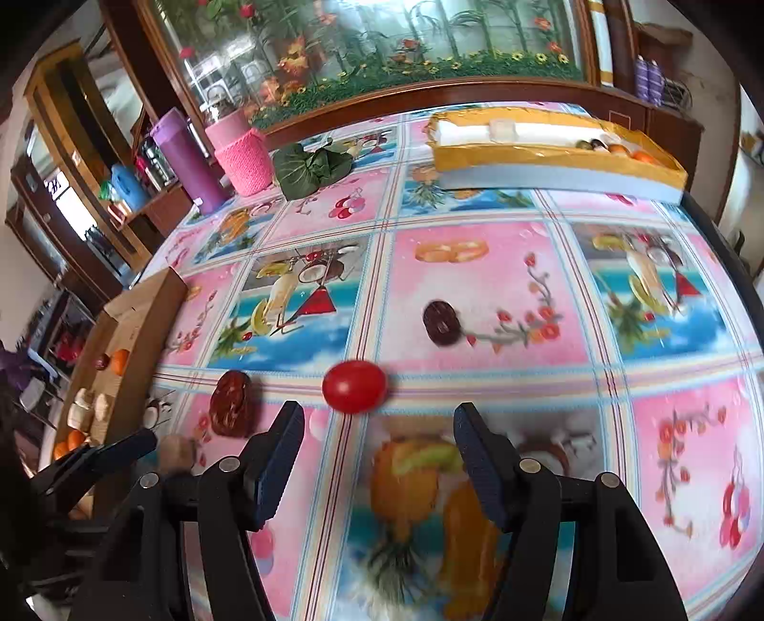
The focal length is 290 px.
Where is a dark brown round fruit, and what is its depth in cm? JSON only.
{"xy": [441, 322], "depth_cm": 15.5}
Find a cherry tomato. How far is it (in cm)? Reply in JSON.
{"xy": [354, 387], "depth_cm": 13.6}
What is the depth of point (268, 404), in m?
0.172
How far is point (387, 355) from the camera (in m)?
0.169
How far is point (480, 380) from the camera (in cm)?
14.4
